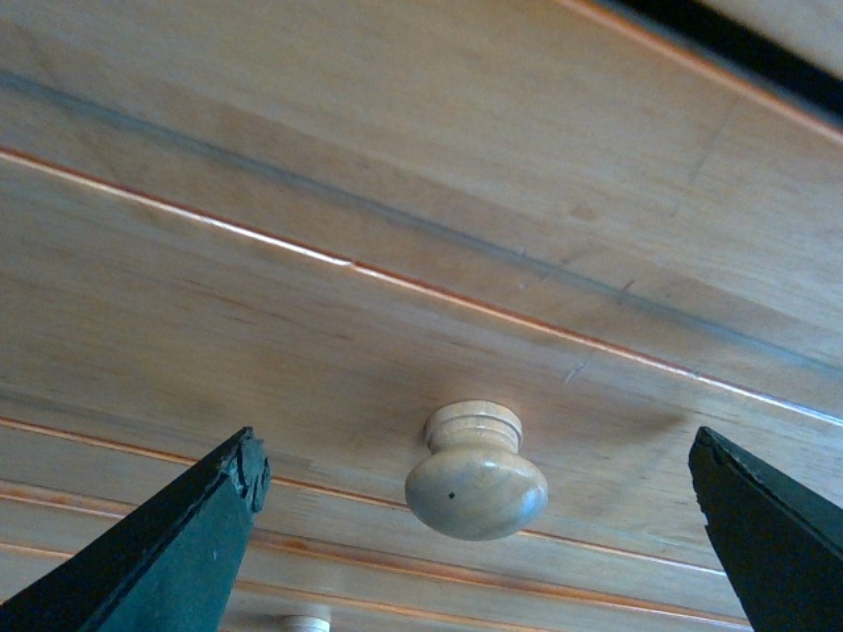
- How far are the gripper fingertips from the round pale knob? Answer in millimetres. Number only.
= 14
